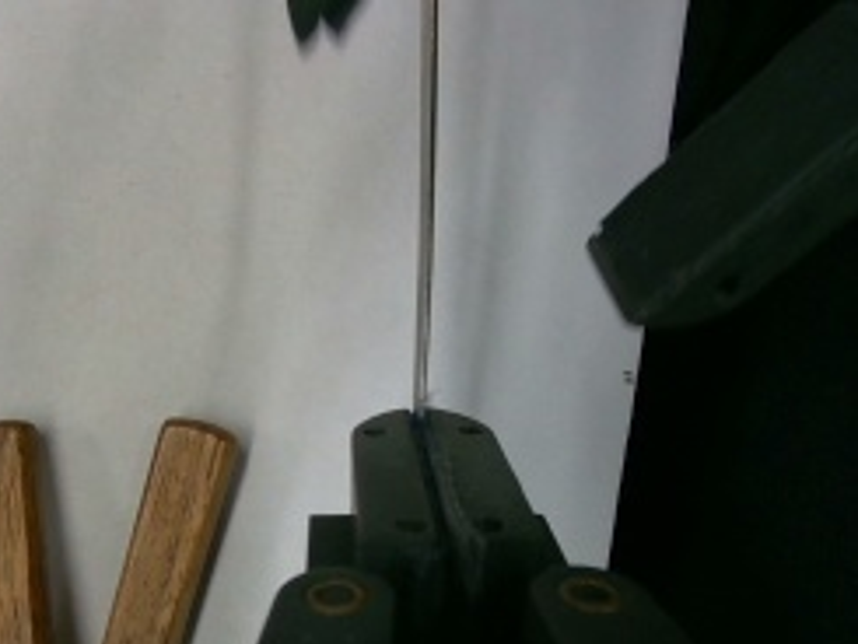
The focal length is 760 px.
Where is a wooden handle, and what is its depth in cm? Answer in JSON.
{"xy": [187, 491], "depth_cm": 15.6}
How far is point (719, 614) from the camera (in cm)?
18.7
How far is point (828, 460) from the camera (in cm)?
18.4
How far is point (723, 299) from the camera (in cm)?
9.1
